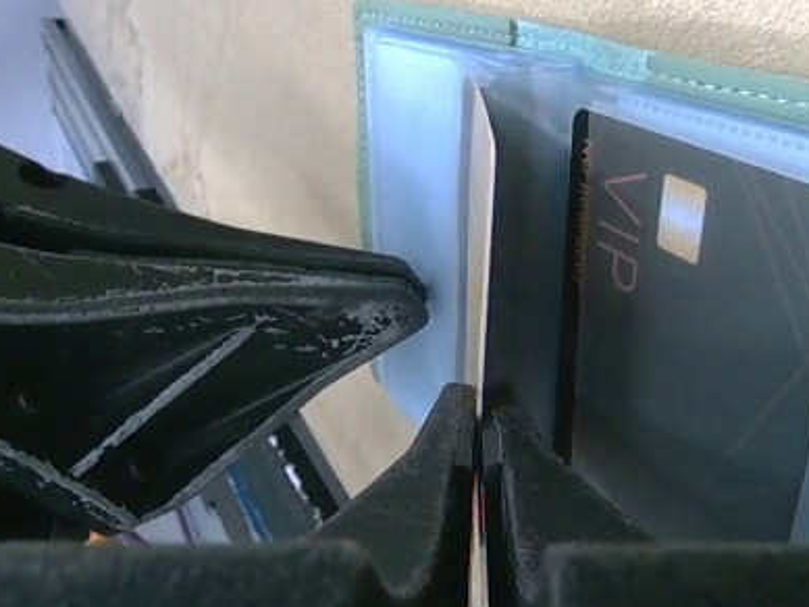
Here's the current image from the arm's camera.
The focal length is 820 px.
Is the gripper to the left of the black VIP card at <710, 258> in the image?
yes

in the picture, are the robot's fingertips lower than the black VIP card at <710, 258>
yes

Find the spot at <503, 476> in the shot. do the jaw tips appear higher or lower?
higher

